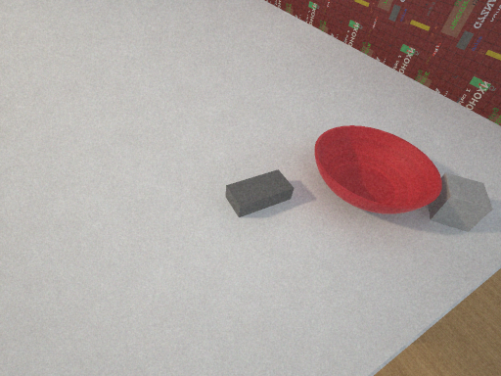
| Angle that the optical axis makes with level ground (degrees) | 45 deg |
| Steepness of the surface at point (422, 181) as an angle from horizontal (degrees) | 57 deg |
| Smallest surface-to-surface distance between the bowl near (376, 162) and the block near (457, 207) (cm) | 0.7cm |
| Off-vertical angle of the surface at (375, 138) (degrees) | 26 deg |
